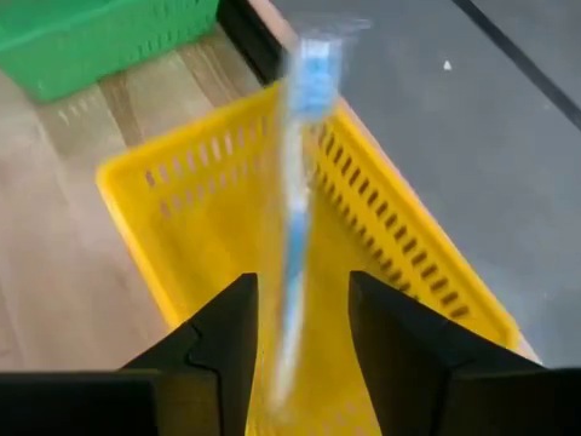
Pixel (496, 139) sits 1.34 metres from the camera.
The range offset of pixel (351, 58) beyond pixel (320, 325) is 1.23 metres.
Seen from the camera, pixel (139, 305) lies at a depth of 0.20 metres.
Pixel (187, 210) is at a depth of 0.21 metres.
